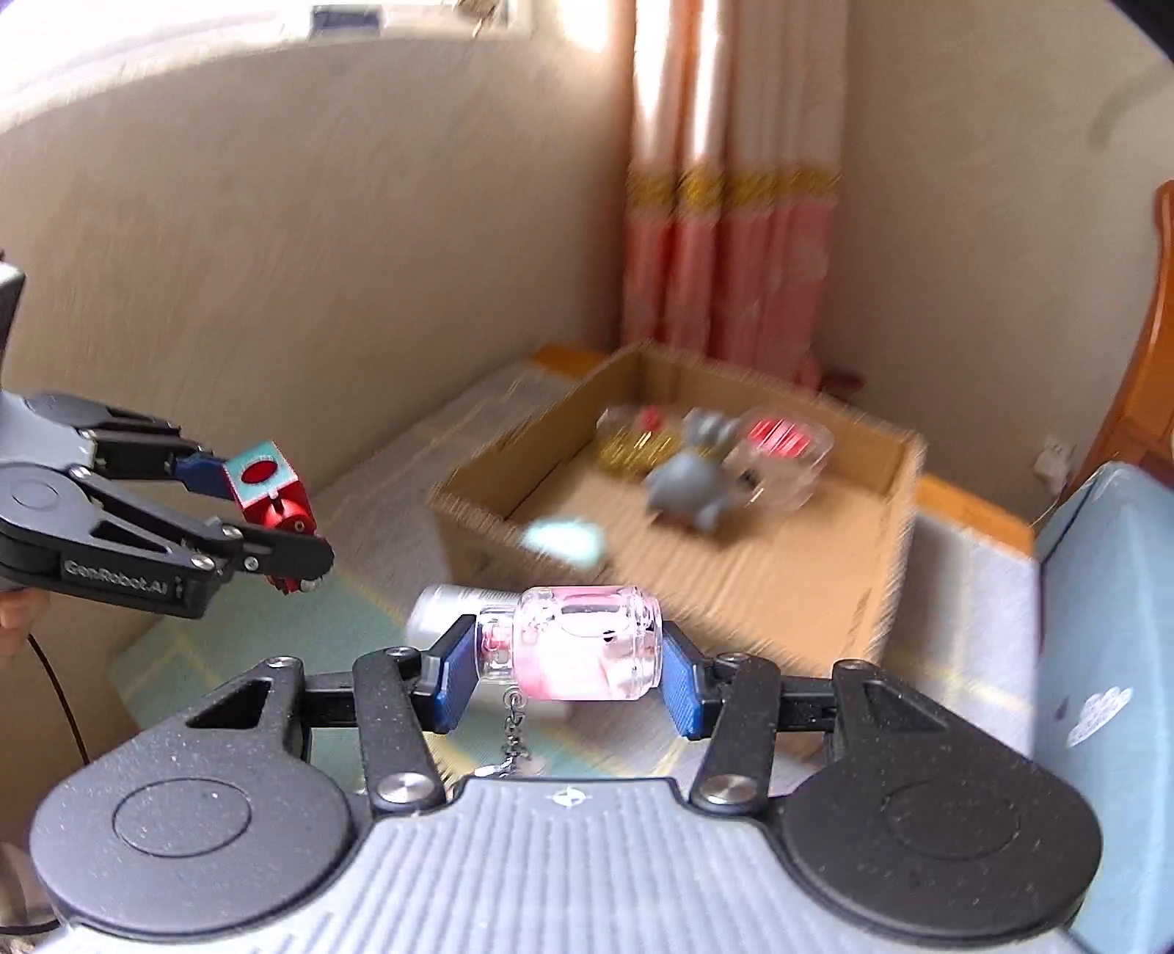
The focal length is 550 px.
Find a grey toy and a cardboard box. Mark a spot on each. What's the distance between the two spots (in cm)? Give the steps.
Grey toy: pixel (690, 488), depth ≈ 34.9 cm
Cardboard box: pixel (805, 588), depth ≈ 33.0 cm
Difference across the image ≈ 9.9 cm
Depth difference = 34.9 − 33.0 = 1.9 cm
Total distance = √(difference across the image² + depth difference²) = √(9.9² + 1.9²) = 10.1 cm
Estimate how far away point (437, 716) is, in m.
0.09
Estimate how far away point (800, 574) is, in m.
0.34
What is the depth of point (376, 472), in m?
0.44
